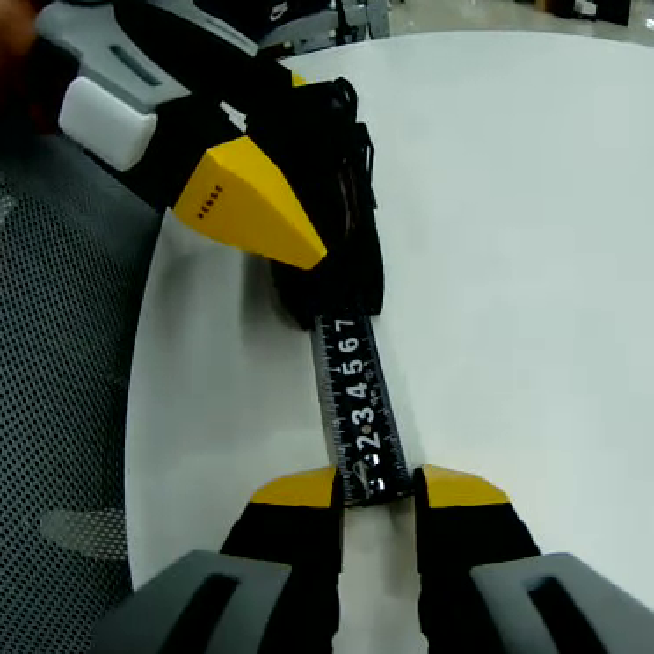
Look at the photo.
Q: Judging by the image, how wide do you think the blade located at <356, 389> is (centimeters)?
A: 2.4 centimeters
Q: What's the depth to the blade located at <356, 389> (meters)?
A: 0.135 meters
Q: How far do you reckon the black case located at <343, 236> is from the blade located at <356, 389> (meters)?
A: 0.057 meters
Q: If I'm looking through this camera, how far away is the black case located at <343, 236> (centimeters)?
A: 13.5 centimeters
